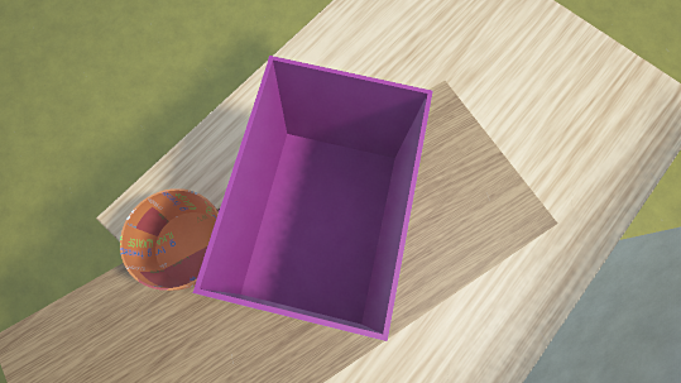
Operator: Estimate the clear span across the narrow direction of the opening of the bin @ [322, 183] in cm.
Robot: 15
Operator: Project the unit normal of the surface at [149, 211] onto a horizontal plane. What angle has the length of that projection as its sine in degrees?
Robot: 83
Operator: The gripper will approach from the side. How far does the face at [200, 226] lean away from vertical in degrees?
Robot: 90
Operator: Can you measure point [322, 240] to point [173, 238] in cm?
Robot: 19
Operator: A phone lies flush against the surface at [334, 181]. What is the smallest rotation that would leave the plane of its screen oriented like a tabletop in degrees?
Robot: 0
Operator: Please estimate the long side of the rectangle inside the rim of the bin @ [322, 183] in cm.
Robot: 22
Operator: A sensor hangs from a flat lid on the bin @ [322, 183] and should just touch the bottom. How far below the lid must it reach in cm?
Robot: 17
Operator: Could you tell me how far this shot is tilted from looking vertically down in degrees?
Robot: 17
